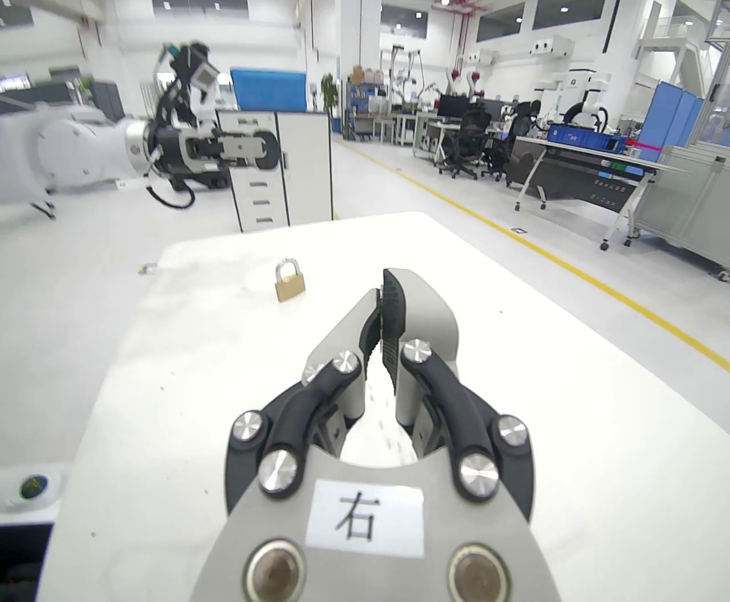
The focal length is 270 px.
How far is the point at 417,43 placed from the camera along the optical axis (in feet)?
17.076

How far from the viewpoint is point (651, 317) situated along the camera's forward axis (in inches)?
58.99

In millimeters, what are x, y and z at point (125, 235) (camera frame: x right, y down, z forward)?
(-2086, -470, 2222)

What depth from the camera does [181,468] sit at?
0.719 feet

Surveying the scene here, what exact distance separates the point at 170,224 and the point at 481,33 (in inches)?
257.70

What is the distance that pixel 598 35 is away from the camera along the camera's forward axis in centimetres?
360.9

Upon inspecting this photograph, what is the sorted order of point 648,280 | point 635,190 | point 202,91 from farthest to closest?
point 635,190, point 648,280, point 202,91

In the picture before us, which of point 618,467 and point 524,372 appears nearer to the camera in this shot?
point 618,467

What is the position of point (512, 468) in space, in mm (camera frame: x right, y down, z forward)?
(33, 41, 61)

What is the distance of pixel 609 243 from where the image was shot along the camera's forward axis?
227.5 cm

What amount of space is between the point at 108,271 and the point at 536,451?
98.79 inches

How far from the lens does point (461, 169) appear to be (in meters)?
4.275

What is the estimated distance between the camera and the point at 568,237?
7.789 ft

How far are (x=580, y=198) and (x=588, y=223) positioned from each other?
0.300m

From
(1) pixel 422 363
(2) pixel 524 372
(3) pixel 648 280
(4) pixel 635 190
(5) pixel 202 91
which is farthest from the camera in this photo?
(4) pixel 635 190

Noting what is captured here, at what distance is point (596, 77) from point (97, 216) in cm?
565.1

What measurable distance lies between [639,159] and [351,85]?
453.4 centimetres

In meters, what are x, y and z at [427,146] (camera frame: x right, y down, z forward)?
(1.008, -2.451, 4.608)

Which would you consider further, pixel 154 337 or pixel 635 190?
pixel 635 190

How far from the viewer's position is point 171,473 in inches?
8.51

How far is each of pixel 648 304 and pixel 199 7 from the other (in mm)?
6953

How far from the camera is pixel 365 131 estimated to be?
5383 millimetres

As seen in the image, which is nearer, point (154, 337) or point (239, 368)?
point (239, 368)
